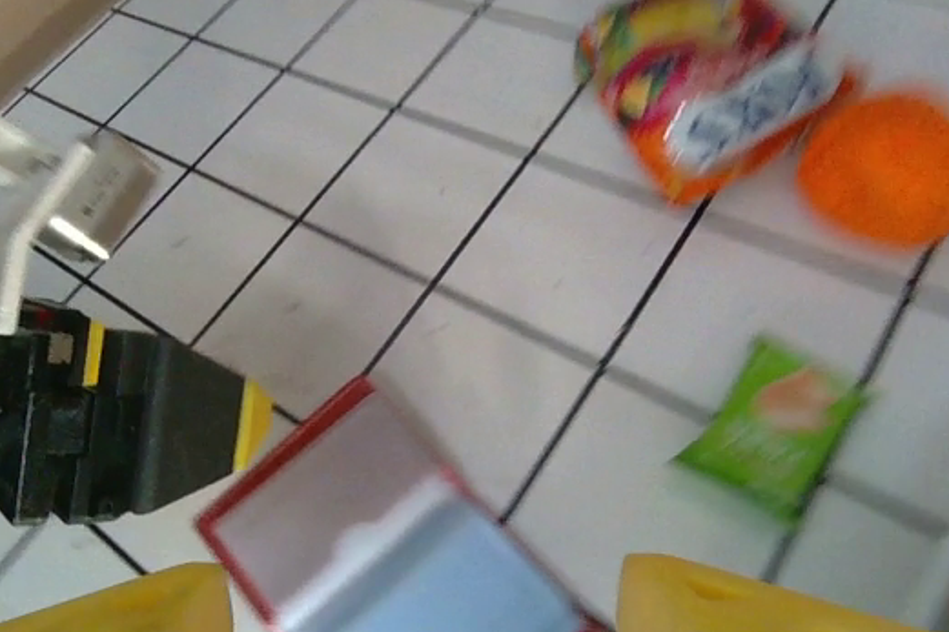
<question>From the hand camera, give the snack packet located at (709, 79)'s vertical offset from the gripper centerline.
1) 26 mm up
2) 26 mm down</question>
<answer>1) 26 mm up</answer>
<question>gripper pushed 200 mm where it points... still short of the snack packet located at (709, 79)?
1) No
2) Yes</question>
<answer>2) Yes</answer>
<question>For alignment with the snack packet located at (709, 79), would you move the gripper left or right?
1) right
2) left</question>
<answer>1) right</answer>
